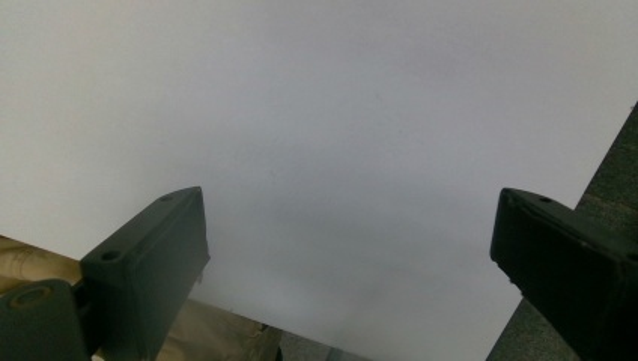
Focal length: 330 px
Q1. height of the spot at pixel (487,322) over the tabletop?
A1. ~0.0 cm

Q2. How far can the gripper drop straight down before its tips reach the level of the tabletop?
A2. ~11.5 cm

